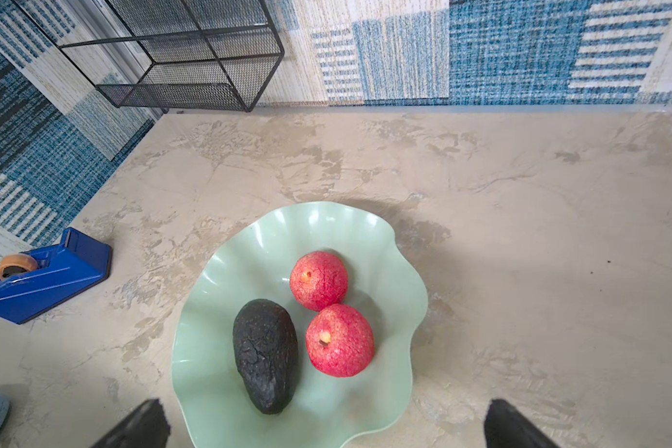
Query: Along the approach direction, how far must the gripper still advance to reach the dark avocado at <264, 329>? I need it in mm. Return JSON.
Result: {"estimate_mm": 157}
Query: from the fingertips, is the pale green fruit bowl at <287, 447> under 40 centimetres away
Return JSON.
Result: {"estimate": true}
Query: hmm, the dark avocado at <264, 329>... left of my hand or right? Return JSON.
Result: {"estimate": "left"}
